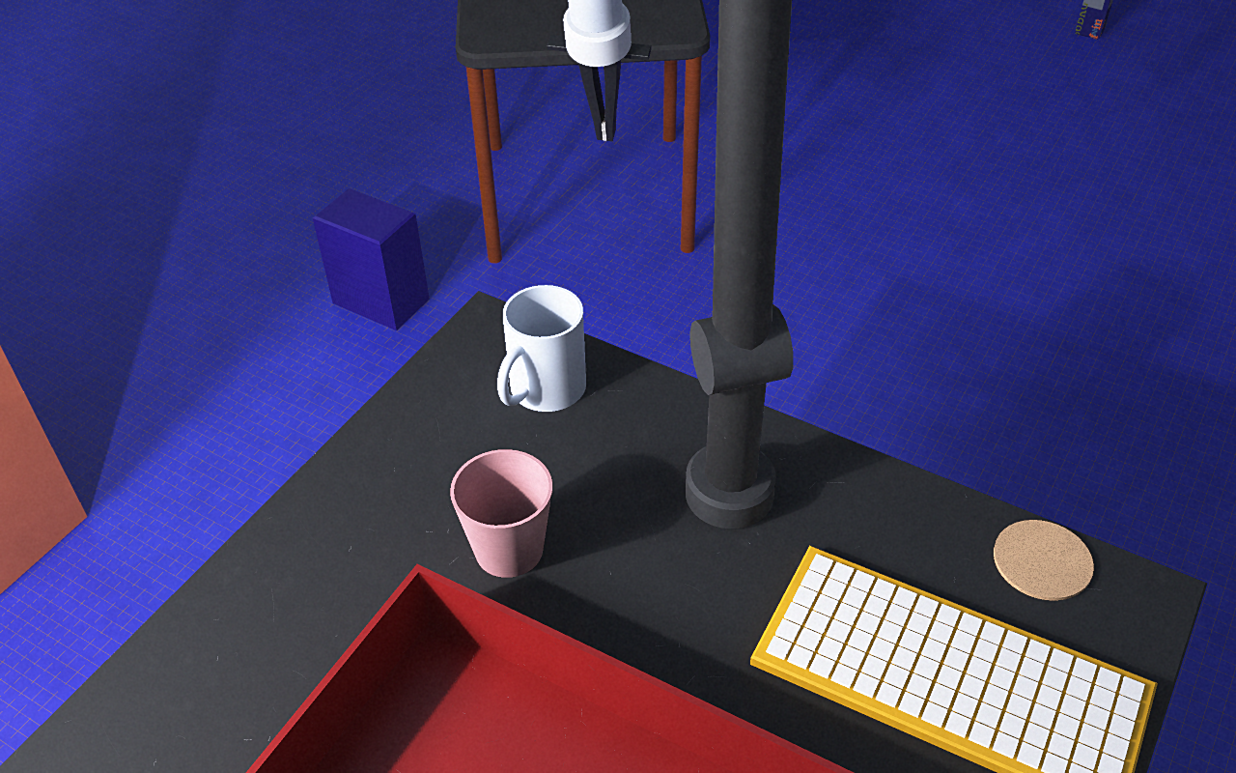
Estimate the camera's range to the keyboard at (952, 673). Answer in a sentence. Answer: From where the picture was taken, the keyboard at (952, 673) is about 101.1 centimetres away.
Point (775, 403) and the cup at (502, 501): which of them is farther from the lens? Answer in a sentence. Answer: In terms of distance to the camera, between point (775, 403) and the cup at (502, 501) the larger belongs to point (775, 403).
How far away does point (1111, 358) sit from the point where this was shot? Answer in a sentence. Answer: Judging by eye, point (1111, 358) is 223.2 centimetres from the camera.
Could you estimate how far point (1181, 421) is from the camera? Tell me briefly. Answer: Point (1181, 421) has a depth from the camera of 212.4 centimetres.
Which has the larger distance to the camera, point (609, 574) or point (778, 757)? Answer in a sentence. Answer: Comparing point (609, 574) with point (778, 757), the object at greater depth is point (609, 574).
What distance separates point (1055, 505) from the camera? Tell me briefly. Answer: The camera's distance to point (1055, 505) comes out to 200.0 centimetres.
